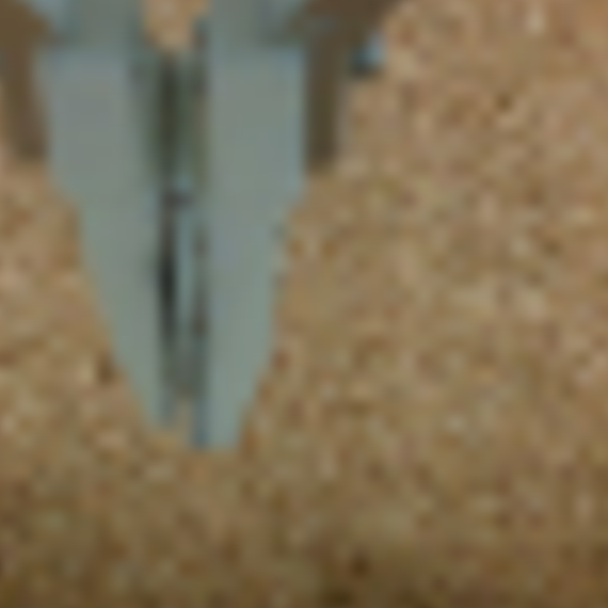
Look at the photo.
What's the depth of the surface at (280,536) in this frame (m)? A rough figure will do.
Roughly 0.23 m.
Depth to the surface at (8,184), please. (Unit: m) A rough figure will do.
I'd say 0.28 m.
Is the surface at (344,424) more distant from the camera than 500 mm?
No
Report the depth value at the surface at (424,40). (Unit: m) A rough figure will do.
I'd say 0.31 m.
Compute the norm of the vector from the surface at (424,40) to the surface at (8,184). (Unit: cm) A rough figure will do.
Looks like 8 cm.
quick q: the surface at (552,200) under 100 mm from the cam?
No
